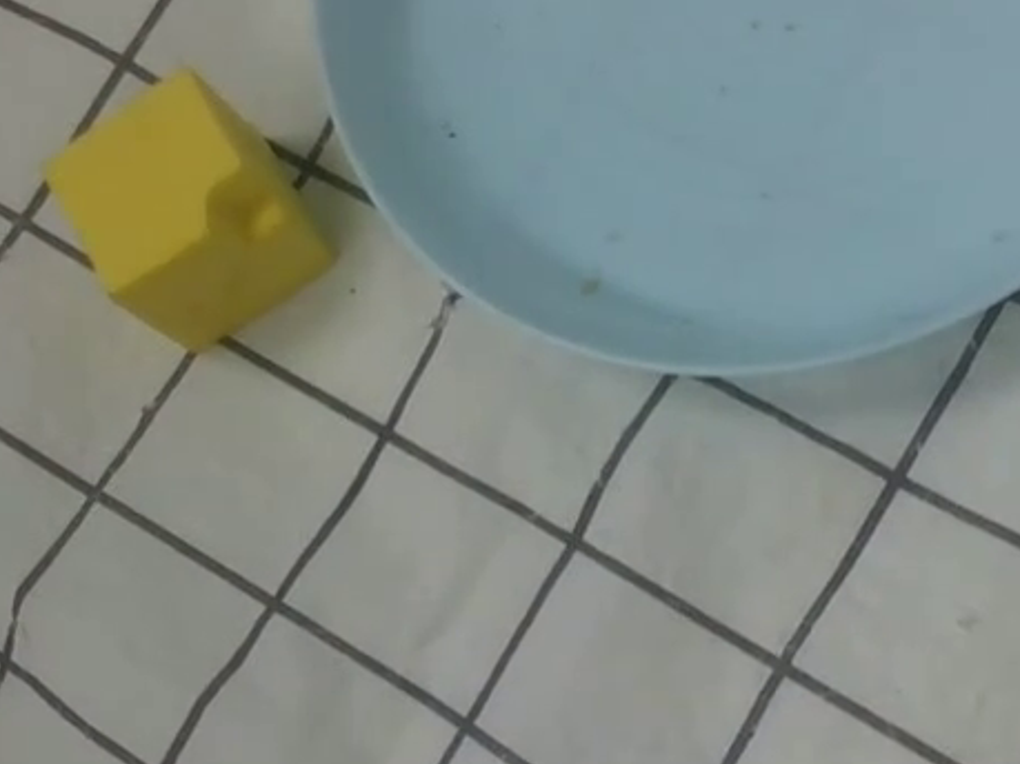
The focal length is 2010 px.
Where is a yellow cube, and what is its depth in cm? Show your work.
Position in the image: (203, 245)
Edge pixels: (119, 111), (249, 318)
Size in the image = sqrt((249 - 119)**2 + (318 - 111)**2) = 244 px
True size ~ 4.7 cm
Distance = focal length * true size / size in the image = 2010 * 4.7 / 244 = 38.7 cm
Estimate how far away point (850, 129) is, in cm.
38.2
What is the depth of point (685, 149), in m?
0.392
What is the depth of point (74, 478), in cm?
41.5
